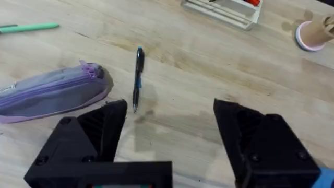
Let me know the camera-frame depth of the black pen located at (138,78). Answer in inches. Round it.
17in

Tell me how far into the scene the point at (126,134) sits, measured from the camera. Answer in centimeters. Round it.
41cm

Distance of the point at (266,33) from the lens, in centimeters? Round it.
49cm

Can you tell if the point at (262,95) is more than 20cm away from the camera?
Yes

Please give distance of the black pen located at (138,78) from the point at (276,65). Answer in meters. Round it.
0.34m

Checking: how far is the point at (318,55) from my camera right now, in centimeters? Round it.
50cm

